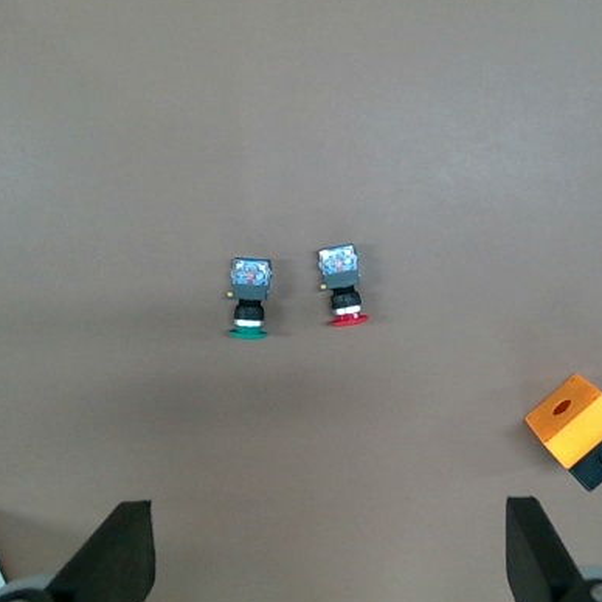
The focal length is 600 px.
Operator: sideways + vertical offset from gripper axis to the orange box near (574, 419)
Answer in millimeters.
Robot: 200 mm to the right, 101 mm down.
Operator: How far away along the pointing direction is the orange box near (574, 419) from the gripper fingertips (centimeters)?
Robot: 36.9 cm.
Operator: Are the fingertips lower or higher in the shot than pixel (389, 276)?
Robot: Lower.
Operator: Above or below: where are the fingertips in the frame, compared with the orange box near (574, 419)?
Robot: Below.
